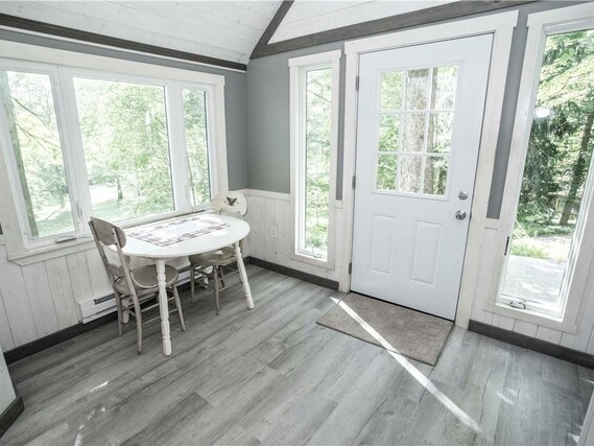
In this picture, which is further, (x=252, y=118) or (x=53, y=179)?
(x=252, y=118)

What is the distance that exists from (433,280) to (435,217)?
0.51 meters

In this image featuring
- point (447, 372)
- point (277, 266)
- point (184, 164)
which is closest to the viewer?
point (447, 372)

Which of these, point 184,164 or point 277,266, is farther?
point 277,266

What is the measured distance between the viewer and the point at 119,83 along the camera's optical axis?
2429 millimetres

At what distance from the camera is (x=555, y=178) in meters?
2.10

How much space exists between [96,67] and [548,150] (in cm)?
308

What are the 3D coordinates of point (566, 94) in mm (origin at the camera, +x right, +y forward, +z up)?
(1611, 1983, 770)

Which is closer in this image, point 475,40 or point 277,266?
point 475,40

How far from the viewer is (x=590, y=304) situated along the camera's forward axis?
2.04 meters

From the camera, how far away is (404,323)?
255cm

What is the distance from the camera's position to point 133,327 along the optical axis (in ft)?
8.11

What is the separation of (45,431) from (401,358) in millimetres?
2060

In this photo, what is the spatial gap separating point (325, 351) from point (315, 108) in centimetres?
207

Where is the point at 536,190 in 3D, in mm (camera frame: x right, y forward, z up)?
(1565, 2162, 213)

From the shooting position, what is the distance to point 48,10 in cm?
188

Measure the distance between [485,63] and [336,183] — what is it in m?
1.34

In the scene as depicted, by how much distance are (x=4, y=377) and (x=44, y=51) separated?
192 cm

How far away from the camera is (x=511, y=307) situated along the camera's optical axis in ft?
7.57

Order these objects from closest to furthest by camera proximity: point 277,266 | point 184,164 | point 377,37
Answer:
point 377,37 → point 184,164 → point 277,266

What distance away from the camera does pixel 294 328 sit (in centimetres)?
249

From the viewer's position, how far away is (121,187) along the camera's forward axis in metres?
2.55

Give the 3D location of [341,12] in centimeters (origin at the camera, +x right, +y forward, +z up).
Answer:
(35, 255, 167)
